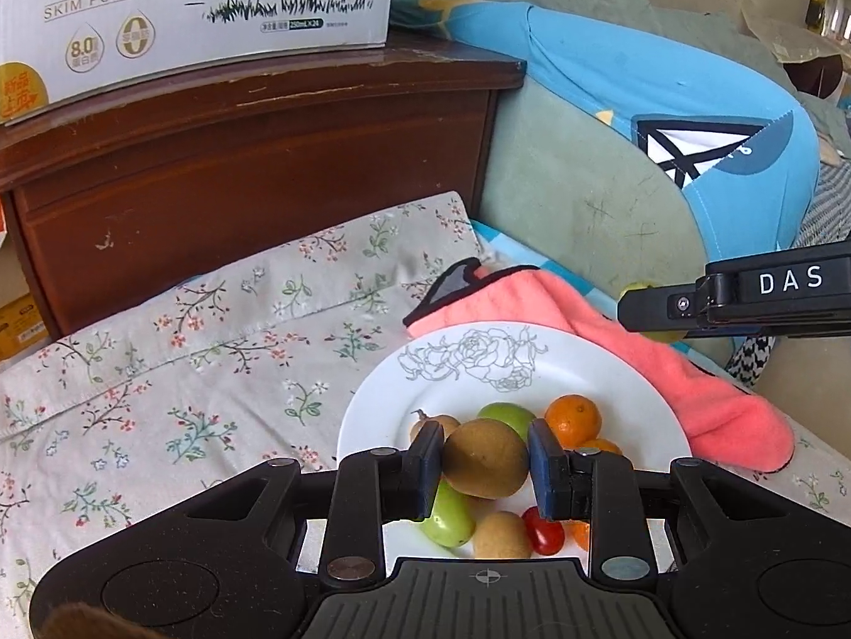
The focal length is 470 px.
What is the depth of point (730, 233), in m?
0.33
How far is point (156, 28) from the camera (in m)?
0.22
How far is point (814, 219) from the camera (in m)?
0.69
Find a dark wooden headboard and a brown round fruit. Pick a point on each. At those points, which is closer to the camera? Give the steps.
Dark wooden headboard: pixel (131, 191), depth ≈ 24.2 cm
Brown round fruit: pixel (483, 461), depth ≈ 13.8 cm
Compare the depths: 13.8 < 24.2
Closer: brown round fruit
